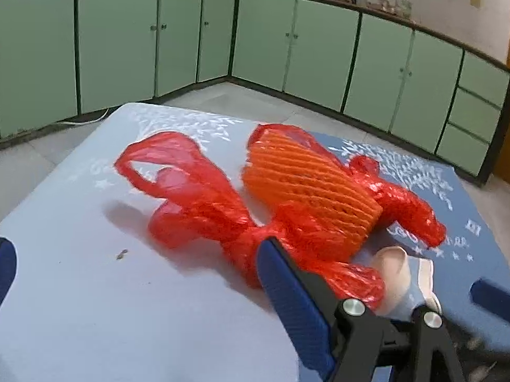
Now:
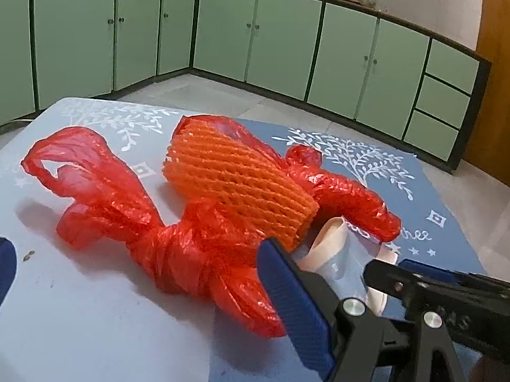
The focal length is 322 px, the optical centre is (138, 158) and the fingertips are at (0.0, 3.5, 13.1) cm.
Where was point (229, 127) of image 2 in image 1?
[300, 136]
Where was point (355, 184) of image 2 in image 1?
[409, 193]
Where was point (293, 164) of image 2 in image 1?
[356, 173]
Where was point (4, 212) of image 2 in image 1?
[88, 212]
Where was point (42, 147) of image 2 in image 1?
[138, 150]
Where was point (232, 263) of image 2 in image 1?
[323, 258]
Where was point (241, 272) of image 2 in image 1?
[329, 266]
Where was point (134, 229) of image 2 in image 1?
[233, 229]
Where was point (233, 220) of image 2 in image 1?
[319, 220]
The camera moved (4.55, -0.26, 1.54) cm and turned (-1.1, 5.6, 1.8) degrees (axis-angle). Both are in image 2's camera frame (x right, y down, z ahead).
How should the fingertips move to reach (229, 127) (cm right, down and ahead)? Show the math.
Match in image 1: (300, 136)
Lens distortion: too large to triangulate
Estimated depth ≈ 28.7 cm
Right of the camera ≈ 8.4 cm
Down from the camera ≈ -2.8 cm
Offset = (right, down, depth) − fingertips = (8.4, -2.8, 28.7) − (0.0, 3.5, 13.1) = (8.4, -6.3, 15.6) cm
Would closing now pinch that exact spot? no
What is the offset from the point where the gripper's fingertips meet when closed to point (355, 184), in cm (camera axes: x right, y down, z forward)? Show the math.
Match in image 1: (409, 193)
Lens distortion: too large to triangulate
Estimated depth ≈ 20.8 cm
Right of the camera ≈ 16.9 cm
Down from the camera ≈ 2.0 cm
Offset = (right, down, depth) − fingertips = (16.9, 2.0, 20.8) − (0.0, 3.5, 13.1) = (16.9, -1.5, 7.7) cm
Would closing now pinch that exact spot? no
